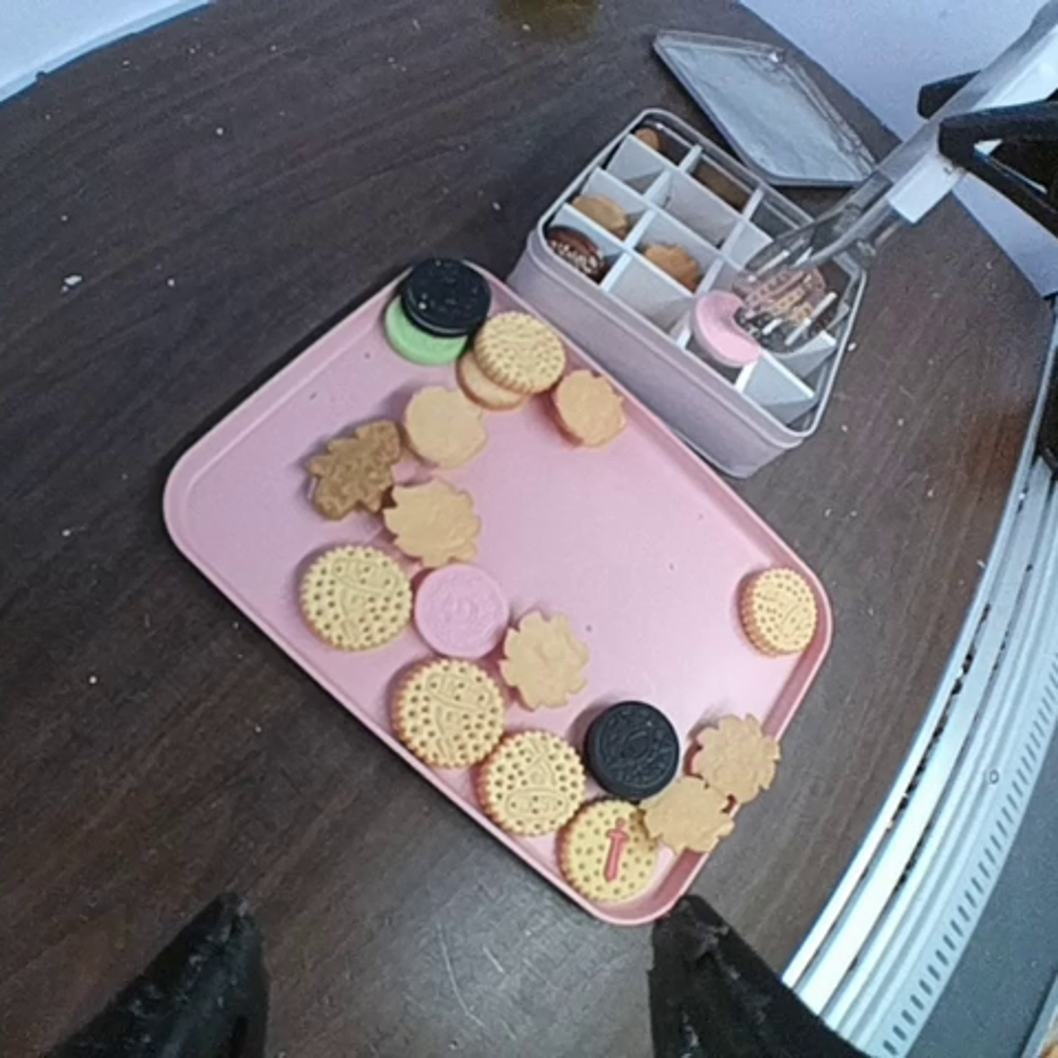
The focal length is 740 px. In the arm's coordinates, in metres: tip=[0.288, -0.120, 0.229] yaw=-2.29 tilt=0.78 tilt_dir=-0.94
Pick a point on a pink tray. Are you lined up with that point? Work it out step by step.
Pink tray: pixel (624, 538)
Spot straight below the gripper: (346, 842)
Gap right in the image ≈ 0.134 m
Gap up in the image ≈ 0.148 m
Image right, in the arm's axes = (cos(yaw), sin(yaw)) = (cos(-2.29), sin(-2.29)) = (-0.659, -0.752)
Image up, in the arm's axes = (-sin(yaw), cos(yaw)) = (0.752, -0.659)
Move = gap right * image right + gap up * image up = 0.134 * (-0.659, -0.752) + 0.148 * (0.752, -0.659) = (0.023, -0.198) m
Goal = tip + move = (0.288, -0.120) + (0.023, -0.198) = (0.311, -0.318) m
Length of the move = sqrt(0.023^2 + (-0.198)^2) = 0.199 m
Lined up (within 0.02 m)? 0.199 >= 0.02, so no
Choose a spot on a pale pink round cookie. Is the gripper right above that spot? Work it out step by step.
Pale pink round cookie: pixel (459, 607)
Spot straight below the gripper: (346, 842)
Gap right in the image ≈ 0.047 m
Gap up in the image ≈ 0.105 m
Image right, in the arm's axes = (cos(yaw), sin(yaw)) = (cos(-2.29), sin(-2.29)) = (-0.659, -0.752)
Image up, in the arm's axes = (-sin(yaw), cos(yaw)) = (0.752, -0.659)
Move = gap right * image right + gap up * image up = 0.047 * (-0.659, -0.752) + 0.105 * (0.752, -0.659) = (0.048, -0.105) m
Goal = tip + move = (0.288, -0.120) + (0.048, -0.105) = (0.336, -0.225) m
Length of the move = sqrt(0.048^2 + (-0.105)^2) = 0.115 m
Lined up (within 0.02 m)? 0.115 >= 0.02, so no
